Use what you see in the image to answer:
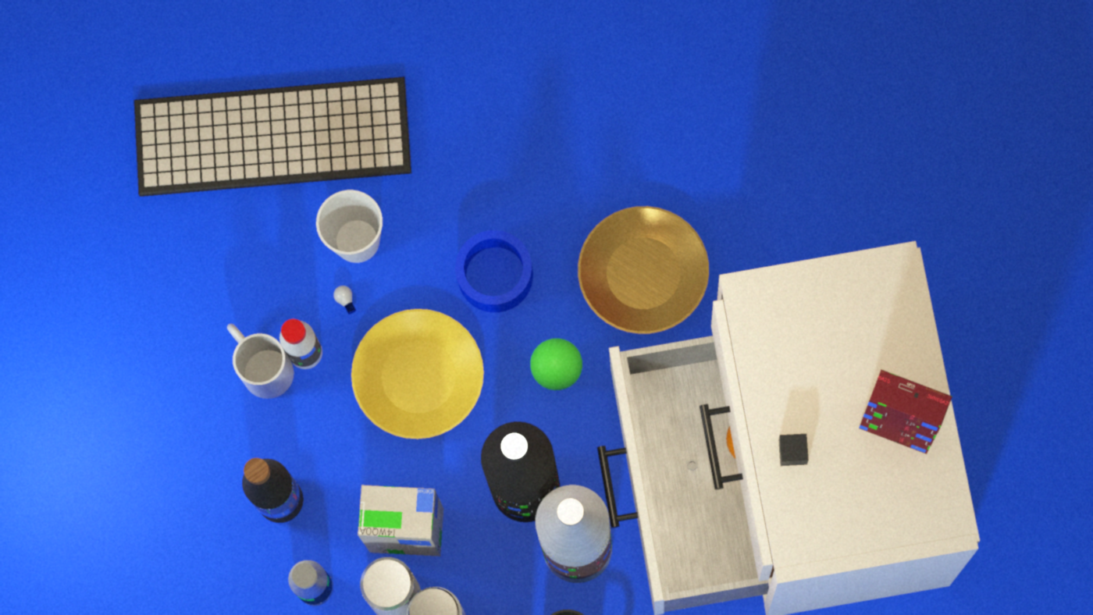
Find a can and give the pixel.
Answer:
(389, 586)

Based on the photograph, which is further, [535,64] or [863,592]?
[535,64]

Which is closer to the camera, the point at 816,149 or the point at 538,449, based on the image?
the point at 538,449

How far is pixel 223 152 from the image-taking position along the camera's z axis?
3.814m

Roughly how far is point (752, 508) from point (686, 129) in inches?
25.24

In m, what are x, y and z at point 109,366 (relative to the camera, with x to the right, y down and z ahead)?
(-0.565, 0.076, 3.771)

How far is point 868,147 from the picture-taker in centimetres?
379.8

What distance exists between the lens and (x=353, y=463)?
3731 mm

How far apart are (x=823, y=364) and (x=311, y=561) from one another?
70.0cm

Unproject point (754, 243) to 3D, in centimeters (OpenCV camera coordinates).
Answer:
(27.0, -8.2, 377.5)

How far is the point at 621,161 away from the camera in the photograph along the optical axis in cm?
380.6

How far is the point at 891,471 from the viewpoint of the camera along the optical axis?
11.025ft

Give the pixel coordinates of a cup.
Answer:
(350,225)

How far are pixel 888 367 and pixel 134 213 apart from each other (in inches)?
41.22

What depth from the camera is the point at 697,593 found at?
11.632 ft

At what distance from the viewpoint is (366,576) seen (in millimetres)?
3576

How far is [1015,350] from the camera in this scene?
3732mm

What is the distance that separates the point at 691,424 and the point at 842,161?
0.405 meters
